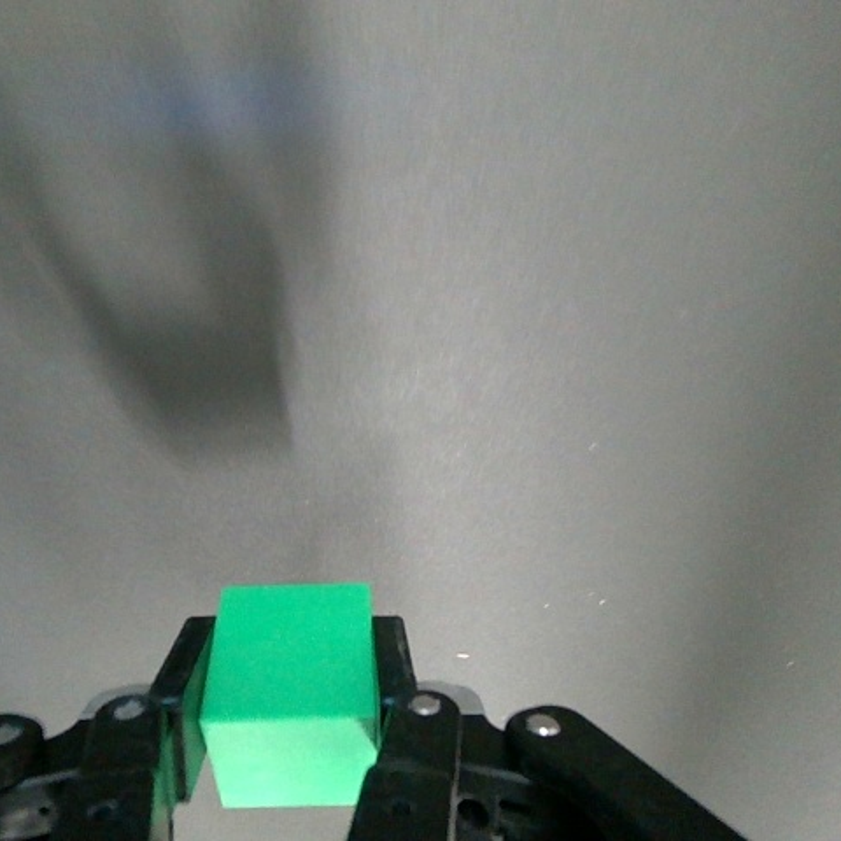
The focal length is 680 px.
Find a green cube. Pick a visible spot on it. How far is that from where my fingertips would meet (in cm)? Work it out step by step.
Where the fingertips would meet: pixel (295, 684), depth: about 16.4 cm
Green cube: pixel (291, 689), depth: about 13.5 cm
Ahead = object depth - fingertip depth = 13.5 - 16.4 = -2.9 cm
Right of the fingertips: about 0.1 cm
Down from the fingertips: about -1.0 cm
Distance = sqrt(ahead^2 + right^2 + down^2) = sqrt((-2.9)^2 + 0.1^2 + (-1.0)^2) = 3.1 cm
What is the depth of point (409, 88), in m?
0.154
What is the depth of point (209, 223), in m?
0.167
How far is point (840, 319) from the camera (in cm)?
19.9
